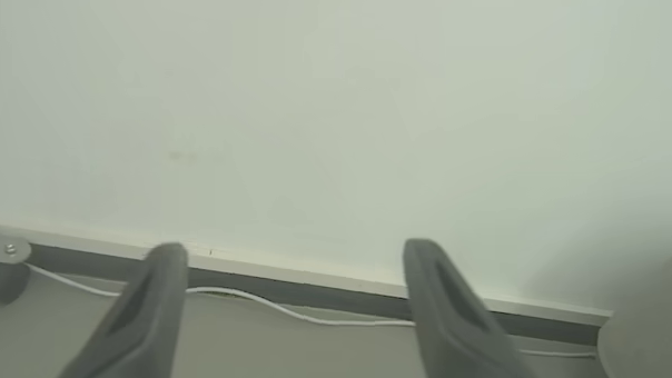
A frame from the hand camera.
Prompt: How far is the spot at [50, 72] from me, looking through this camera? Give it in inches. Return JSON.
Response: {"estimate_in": 22.9}

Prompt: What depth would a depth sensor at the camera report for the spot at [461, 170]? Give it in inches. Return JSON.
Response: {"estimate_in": 27.3}

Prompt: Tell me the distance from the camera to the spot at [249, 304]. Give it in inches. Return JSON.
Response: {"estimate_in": 30.5}

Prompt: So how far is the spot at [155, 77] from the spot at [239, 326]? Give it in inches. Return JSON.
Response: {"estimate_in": 13.9}

